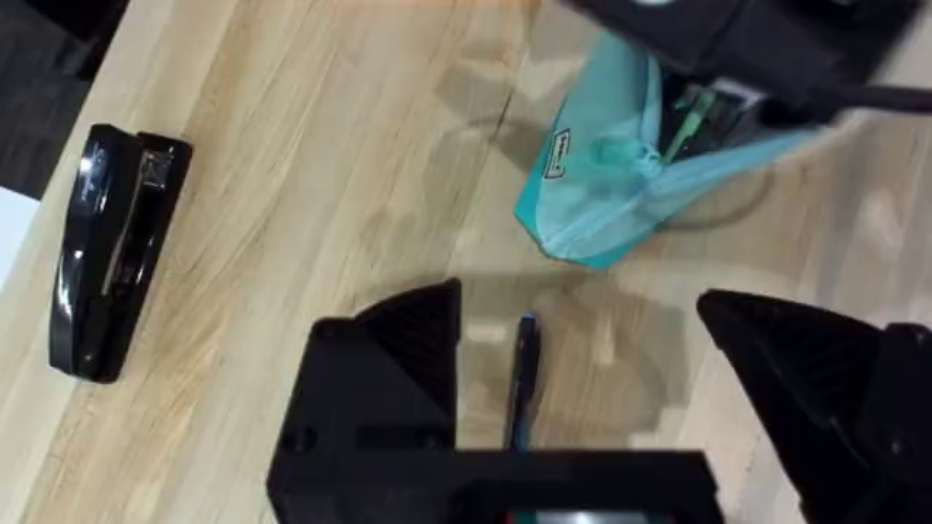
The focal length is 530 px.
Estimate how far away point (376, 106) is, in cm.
39.6
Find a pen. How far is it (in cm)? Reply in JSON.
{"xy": [520, 382], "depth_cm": 35.7}
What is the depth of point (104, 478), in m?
0.376
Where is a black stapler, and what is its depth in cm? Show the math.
Position in the image: (112, 249)
Endpoints: (72, 374), (143, 132)
Span in the image = sqrt((143 - 72)^2 + (374 - 132)^2) = 252 px
Actual span: about 17.1 cm
Depth = focal length * actual span / span in the image = 530 * 17.1 / 252 = 36.0 cm
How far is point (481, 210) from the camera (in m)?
0.379
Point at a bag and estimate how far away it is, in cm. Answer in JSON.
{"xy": [612, 173], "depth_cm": 28.4}
